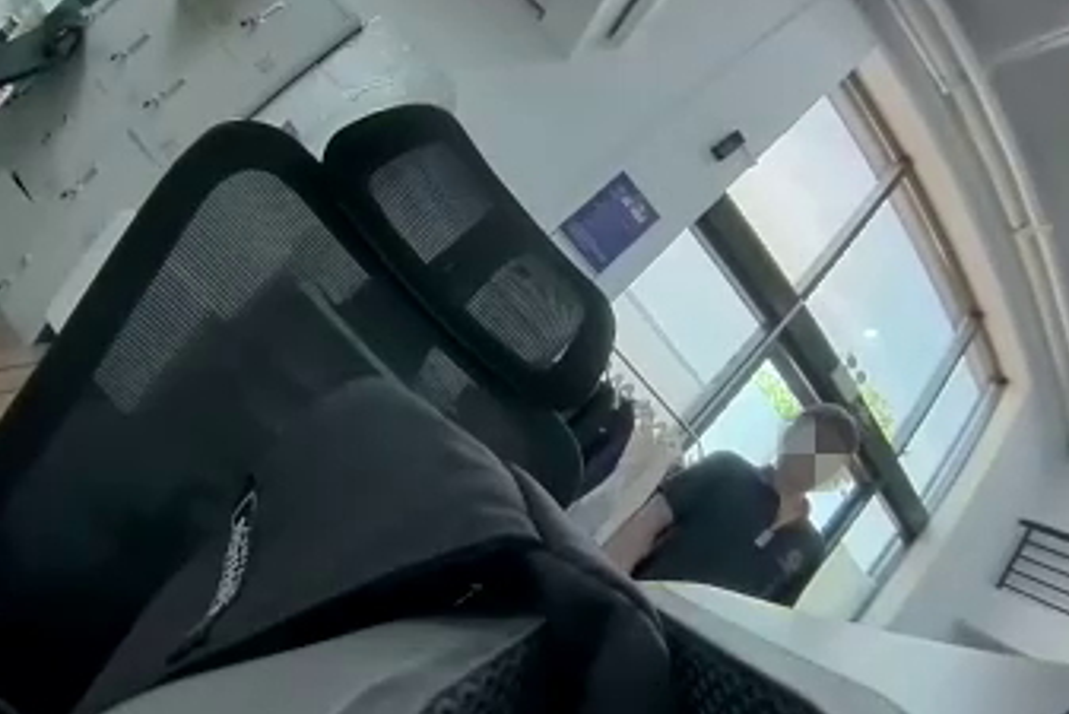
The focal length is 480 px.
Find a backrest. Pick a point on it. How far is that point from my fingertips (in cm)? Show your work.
Where the fingertips would meet: pixel (627, 576), depth ≈ 11.0 cm
Backrest: pixel (410, 172), depth ≈ 44.4 cm
Forward = object depth - fingertip depth = 44.4 - 11.0 = 33.4 cm
Right of the fingertips ≈ -19.0 cm
Down from the fingertips ≈ -23.5 cm
Total distance = sqrt(forward^2 + right^2 + down^2) = sqrt(33.4^2 + (-19.0)^2 + (-23.5)^2) = 45.0 cm
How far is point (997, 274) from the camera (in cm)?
335.8
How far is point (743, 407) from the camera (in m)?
3.040
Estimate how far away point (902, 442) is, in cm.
357.3
